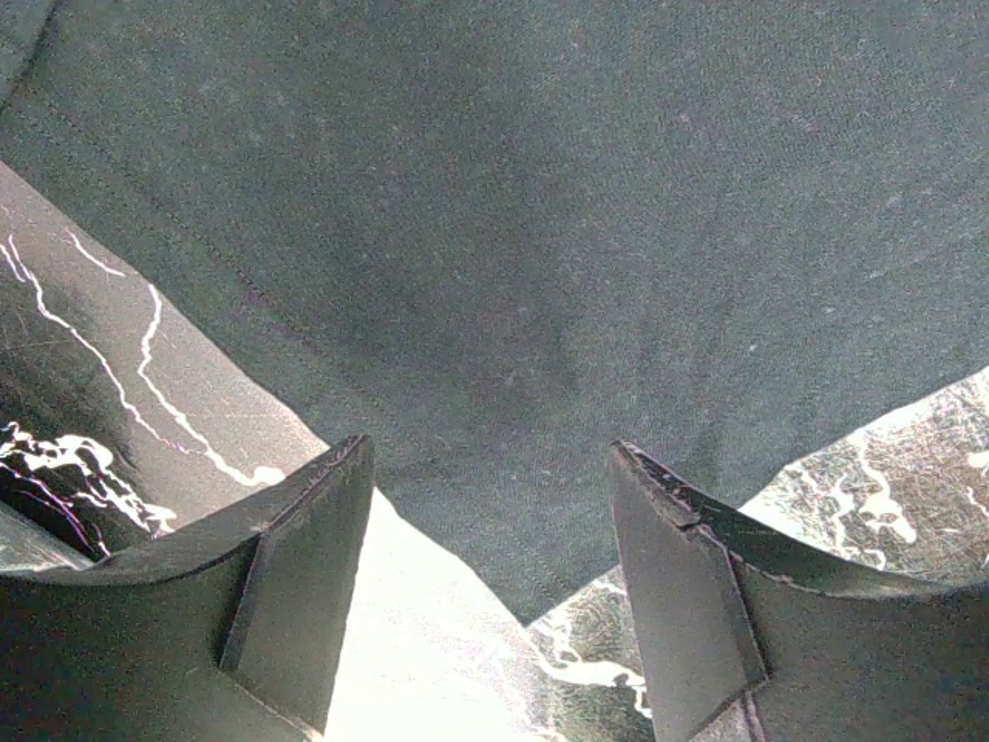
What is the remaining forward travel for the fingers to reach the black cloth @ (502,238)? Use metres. 0.046 metres
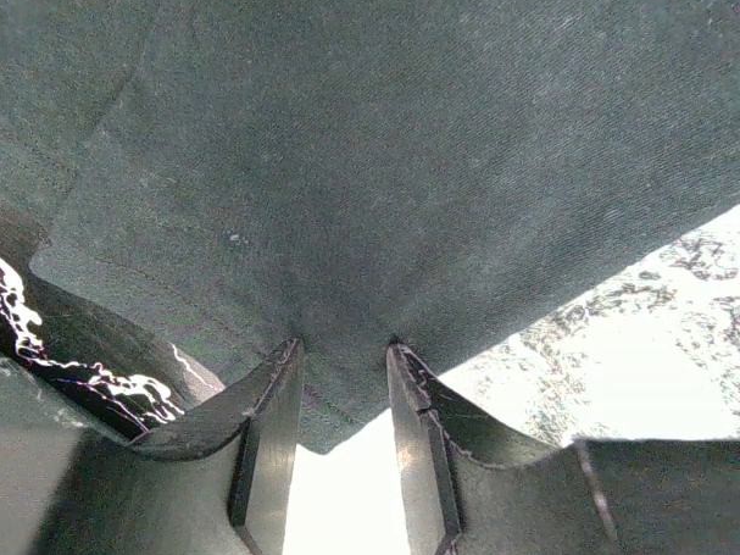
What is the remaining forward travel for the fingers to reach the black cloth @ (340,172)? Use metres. 0.018 metres
